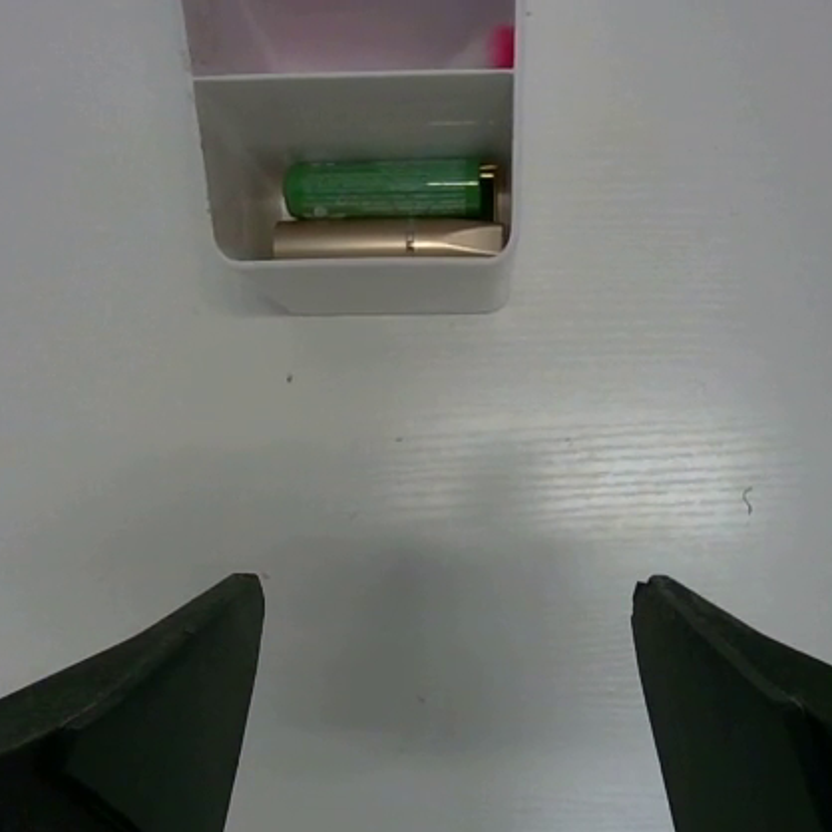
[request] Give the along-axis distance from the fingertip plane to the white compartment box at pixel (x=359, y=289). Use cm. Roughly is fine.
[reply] 14 cm
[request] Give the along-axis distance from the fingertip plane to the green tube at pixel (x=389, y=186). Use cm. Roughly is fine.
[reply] 17 cm
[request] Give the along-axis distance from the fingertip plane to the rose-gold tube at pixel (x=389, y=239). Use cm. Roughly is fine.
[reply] 16 cm
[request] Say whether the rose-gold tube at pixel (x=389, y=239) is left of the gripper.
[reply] yes
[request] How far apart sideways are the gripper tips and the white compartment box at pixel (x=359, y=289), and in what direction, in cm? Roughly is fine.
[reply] left by 3 cm
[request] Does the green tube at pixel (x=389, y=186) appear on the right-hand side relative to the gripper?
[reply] no
